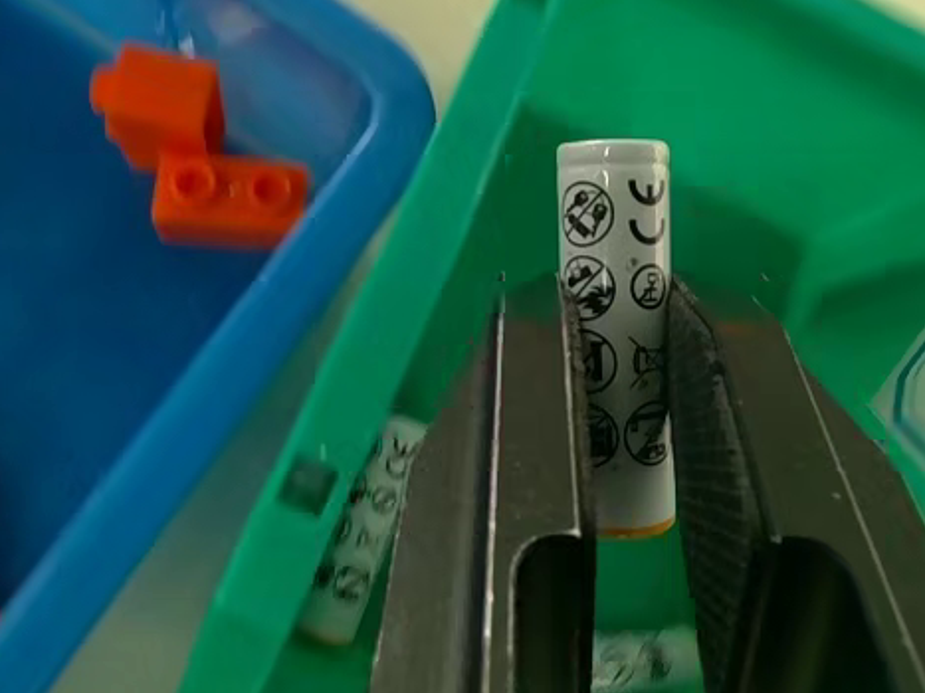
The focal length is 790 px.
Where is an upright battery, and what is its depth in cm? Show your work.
Pixel: (615, 230)
Edge pixels: (613, 139), (618, 537)
Apparent size = √((618 − 613)² + (537 − 139)²) = 398 px
Actual size ≈ 4.6 cm
Depth = focal length × actual size ÷ apparent size = 790 × 4.6 ÷ 398 = 9.1 cm
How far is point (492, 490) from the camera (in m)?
0.059
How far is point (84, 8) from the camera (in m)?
0.182
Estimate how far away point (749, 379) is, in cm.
6.8
